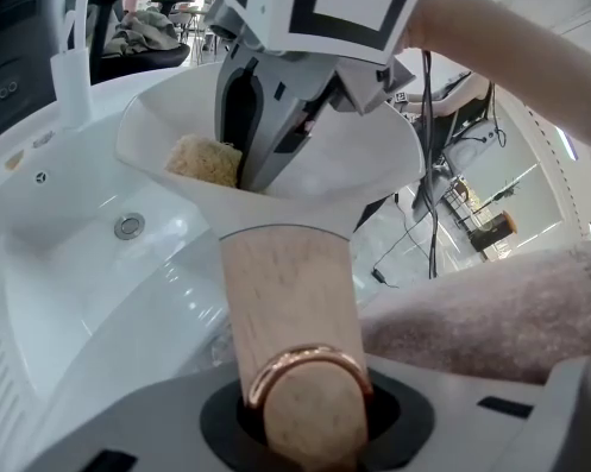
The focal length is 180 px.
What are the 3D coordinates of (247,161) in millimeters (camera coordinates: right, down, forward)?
(-37, -59, 137)

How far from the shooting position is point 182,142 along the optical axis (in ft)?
0.43

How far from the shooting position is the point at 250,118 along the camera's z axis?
0.506 ft

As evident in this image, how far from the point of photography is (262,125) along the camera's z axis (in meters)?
0.11

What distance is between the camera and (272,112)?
0.333 feet

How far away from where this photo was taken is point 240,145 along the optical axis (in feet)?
0.55

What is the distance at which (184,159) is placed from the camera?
0.13 m

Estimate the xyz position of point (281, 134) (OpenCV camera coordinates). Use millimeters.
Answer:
(-10, -64, 108)

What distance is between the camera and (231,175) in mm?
146

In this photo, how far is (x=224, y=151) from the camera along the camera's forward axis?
144 mm

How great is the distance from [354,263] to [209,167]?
1.33 m

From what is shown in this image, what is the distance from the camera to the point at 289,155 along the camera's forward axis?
0.433 ft

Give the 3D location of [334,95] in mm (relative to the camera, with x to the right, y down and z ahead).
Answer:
(22, -88, 98)
